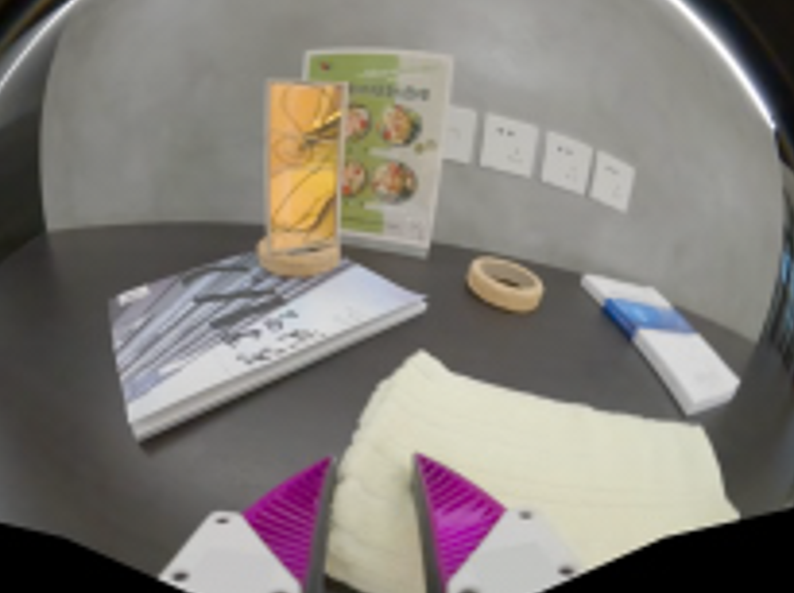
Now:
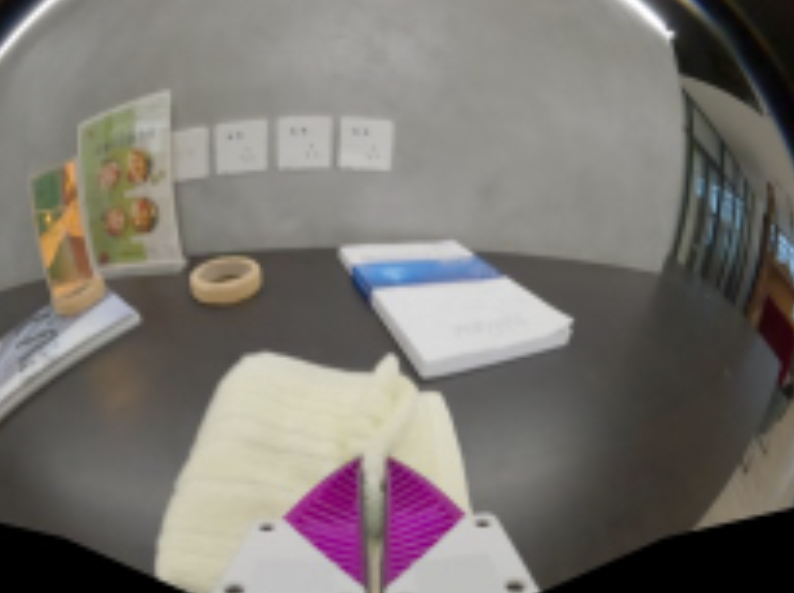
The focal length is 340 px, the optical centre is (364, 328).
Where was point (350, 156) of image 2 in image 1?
[600, 190]
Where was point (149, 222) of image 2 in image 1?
[399, 192]
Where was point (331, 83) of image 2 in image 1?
[594, 115]
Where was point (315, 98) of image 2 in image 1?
[581, 125]
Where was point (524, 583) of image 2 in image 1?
on the gripper
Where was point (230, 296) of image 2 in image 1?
[524, 305]
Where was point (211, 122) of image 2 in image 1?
[480, 107]
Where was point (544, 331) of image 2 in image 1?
[727, 387]
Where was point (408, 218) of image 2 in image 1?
[627, 259]
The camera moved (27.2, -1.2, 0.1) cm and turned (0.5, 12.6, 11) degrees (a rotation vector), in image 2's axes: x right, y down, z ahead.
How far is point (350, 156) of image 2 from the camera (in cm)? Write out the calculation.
Same point in image 1: (600, 190)
Lens distortion: too large to triangulate
Depth by eye ≈ 51.4 cm
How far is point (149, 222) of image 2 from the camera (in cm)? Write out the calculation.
Same point in image 1: (399, 192)
Lens distortion: too large to triangulate
Depth by eye ≈ 46.4 cm
